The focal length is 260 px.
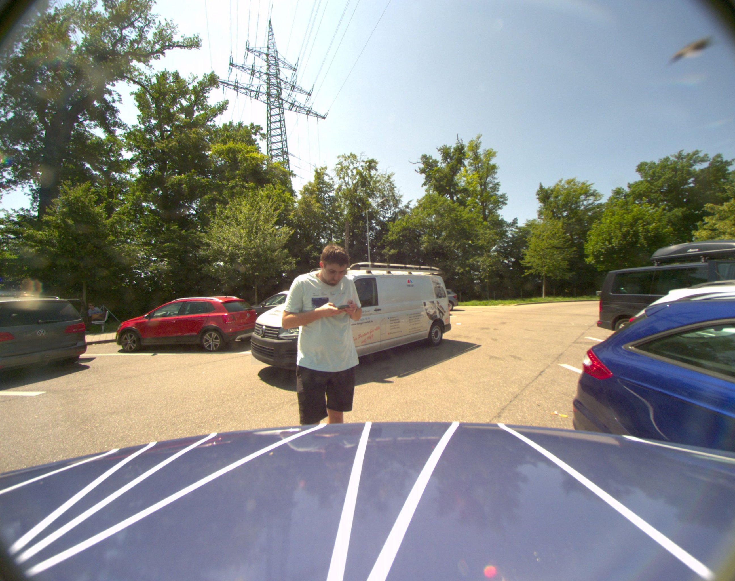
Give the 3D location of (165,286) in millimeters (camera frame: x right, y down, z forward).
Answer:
(-15877, -534, 20123)

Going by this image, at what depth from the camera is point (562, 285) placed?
36485mm

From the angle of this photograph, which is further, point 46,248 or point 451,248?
point 451,248

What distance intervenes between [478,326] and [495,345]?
3.75 meters

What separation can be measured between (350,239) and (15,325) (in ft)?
81.7

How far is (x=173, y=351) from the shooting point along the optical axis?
7754mm

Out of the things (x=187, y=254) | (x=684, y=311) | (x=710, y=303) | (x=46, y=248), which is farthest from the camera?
(x=187, y=254)

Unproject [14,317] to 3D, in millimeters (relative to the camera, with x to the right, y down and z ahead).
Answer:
(-8132, 544, 5912)

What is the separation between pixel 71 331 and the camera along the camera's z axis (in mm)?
5675

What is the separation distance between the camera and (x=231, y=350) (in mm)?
7761

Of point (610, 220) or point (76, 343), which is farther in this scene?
point (610, 220)

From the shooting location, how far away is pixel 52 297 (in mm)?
15454

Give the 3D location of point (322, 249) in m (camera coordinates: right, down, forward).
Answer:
(-4.53, -4.32, 25.31)

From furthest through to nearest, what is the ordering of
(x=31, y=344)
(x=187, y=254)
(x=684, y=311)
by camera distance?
(x=187, y=254), (x=31, y=344), (x=684, y=311)

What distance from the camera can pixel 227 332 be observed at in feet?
22.6

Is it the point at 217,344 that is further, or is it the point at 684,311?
the point at 217,344

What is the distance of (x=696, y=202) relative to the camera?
44.1 m

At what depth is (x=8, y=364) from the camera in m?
4.77

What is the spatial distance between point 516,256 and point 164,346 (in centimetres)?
3689

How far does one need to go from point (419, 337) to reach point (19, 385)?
8.26 meters

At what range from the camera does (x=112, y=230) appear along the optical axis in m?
12.4

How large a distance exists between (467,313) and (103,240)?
1960 cm

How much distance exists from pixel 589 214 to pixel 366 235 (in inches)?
1606
